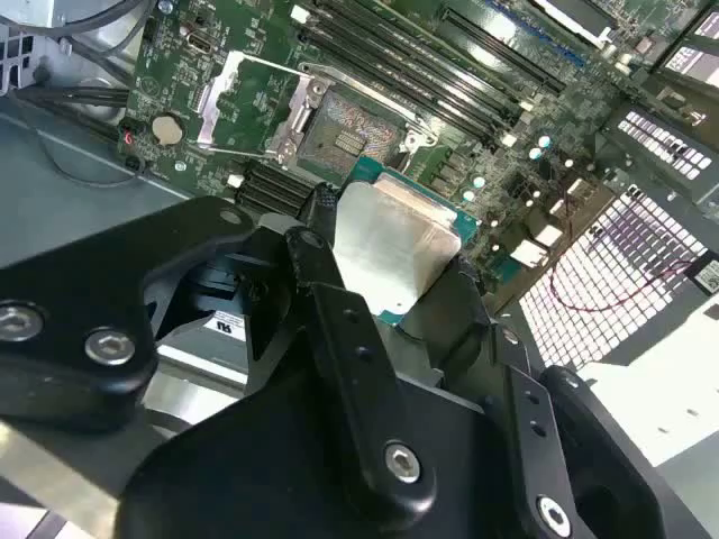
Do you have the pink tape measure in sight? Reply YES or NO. NO
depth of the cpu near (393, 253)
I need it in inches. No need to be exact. Roughly 6 in
